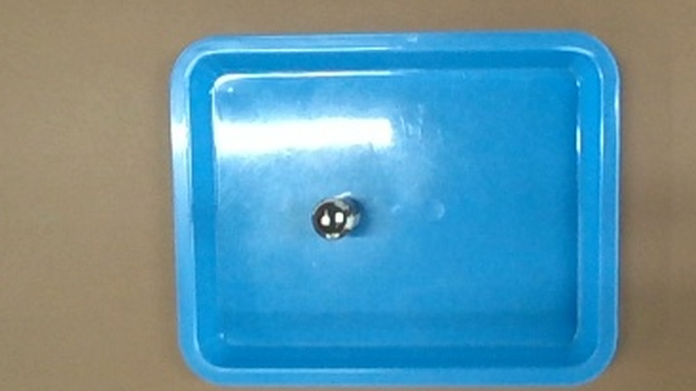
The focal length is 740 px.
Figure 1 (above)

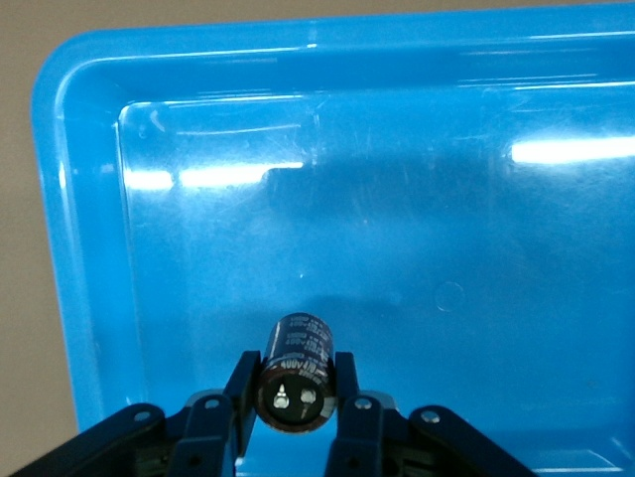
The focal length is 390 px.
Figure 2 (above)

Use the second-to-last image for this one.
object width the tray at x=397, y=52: 13.2 in
